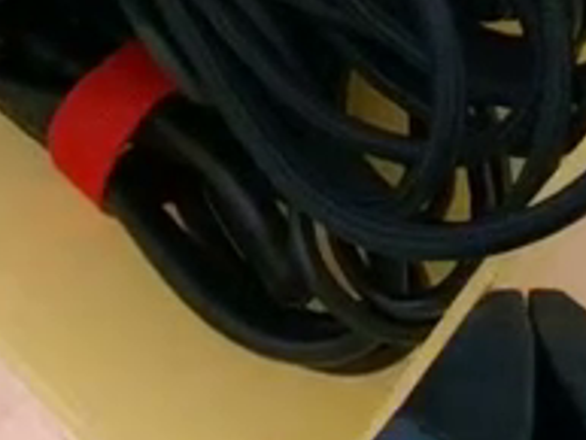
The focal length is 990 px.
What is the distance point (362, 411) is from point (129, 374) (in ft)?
0.148

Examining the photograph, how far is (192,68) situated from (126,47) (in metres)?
0.016

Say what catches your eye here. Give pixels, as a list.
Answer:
- usb-c cables (232, 1)
- red tie (107, 119)

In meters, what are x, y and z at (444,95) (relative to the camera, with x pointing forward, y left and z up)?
(0.129, -0.020, 0.017)

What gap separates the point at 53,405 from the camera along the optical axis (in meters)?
0.195

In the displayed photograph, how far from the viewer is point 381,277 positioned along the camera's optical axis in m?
0.146

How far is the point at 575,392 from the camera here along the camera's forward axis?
7.7 cm

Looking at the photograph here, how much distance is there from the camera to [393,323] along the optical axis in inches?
5.74

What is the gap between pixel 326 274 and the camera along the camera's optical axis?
0.484 feet

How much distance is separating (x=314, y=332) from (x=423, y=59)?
47mm

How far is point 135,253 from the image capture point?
19.2 cm

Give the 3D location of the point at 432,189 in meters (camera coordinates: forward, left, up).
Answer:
(0.133, -0.019, 0.004)

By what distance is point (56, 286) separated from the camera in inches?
7.75

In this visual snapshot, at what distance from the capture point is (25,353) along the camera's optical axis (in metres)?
0.198

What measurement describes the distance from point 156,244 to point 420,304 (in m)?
0.044
